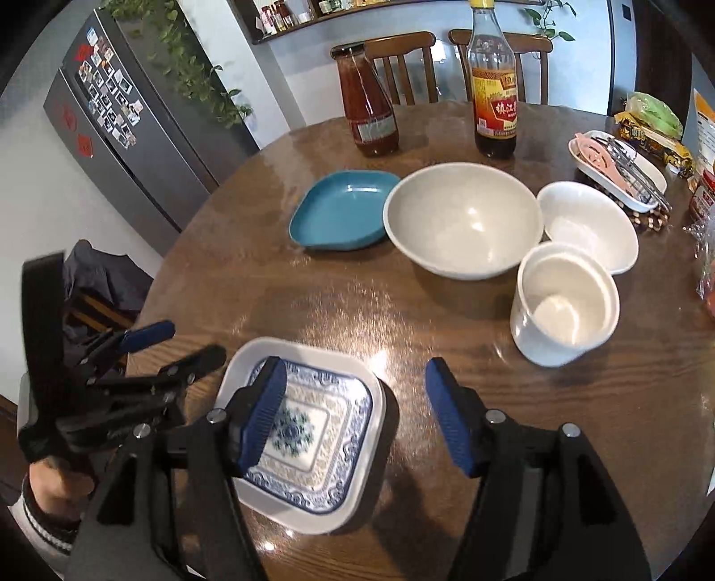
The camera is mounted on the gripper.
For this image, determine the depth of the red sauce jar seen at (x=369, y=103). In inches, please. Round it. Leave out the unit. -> 13
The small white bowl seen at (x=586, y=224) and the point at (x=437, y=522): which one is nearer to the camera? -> point at (x=437, y=522)
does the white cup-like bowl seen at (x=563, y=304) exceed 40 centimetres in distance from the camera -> No
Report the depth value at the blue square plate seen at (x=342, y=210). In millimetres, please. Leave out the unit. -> 333
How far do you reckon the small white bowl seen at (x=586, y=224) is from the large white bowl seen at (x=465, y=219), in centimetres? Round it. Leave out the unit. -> 14
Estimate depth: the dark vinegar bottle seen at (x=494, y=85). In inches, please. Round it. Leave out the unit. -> 9
